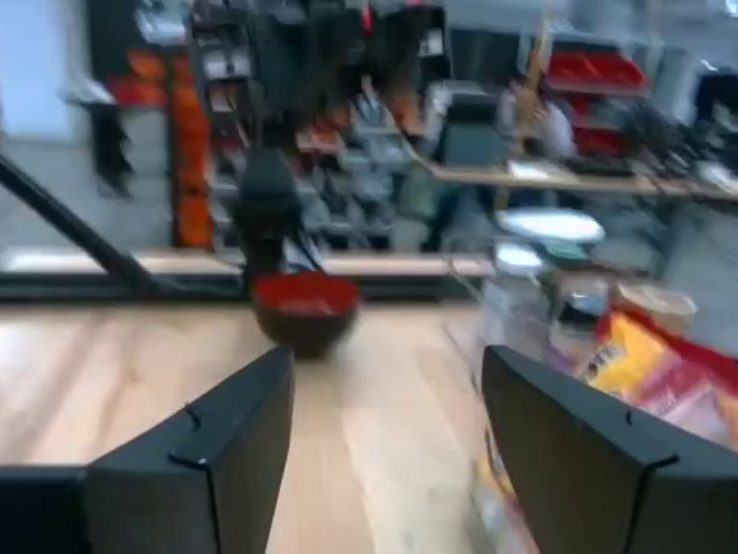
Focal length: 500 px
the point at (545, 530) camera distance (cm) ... 8.2
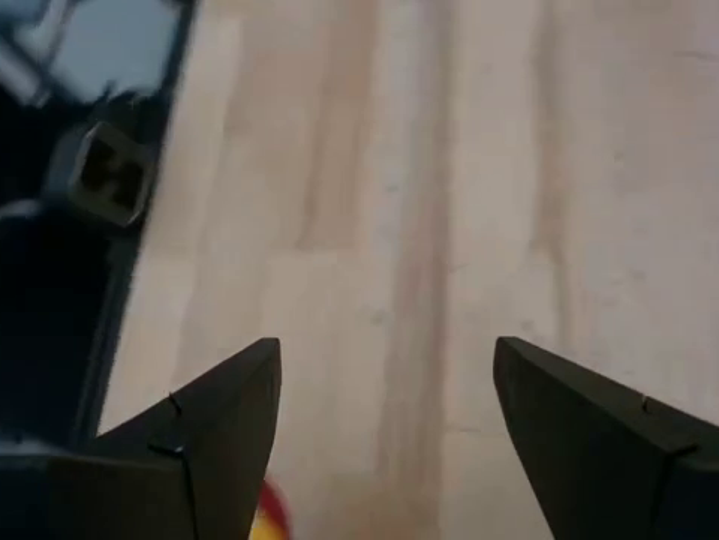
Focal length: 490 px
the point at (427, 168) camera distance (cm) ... 23.5
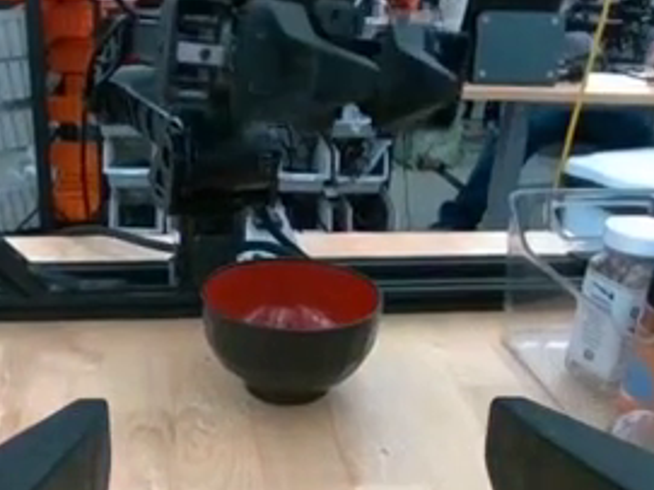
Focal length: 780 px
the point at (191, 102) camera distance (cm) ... 41.1
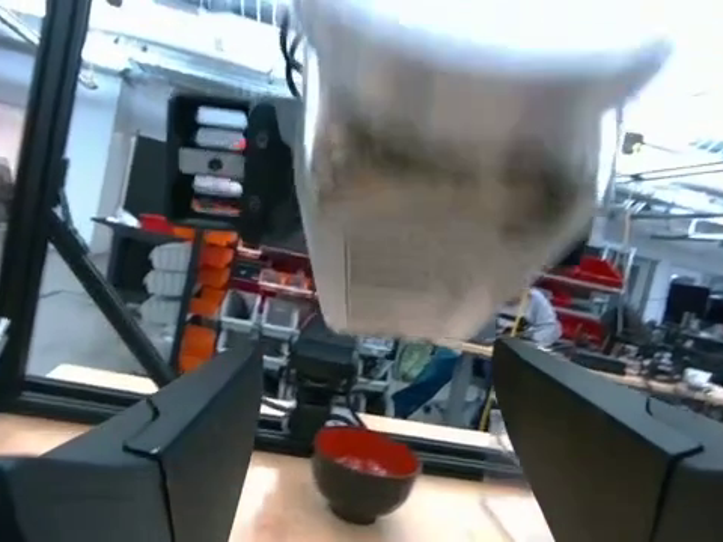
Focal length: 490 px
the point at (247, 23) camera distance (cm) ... 410.8
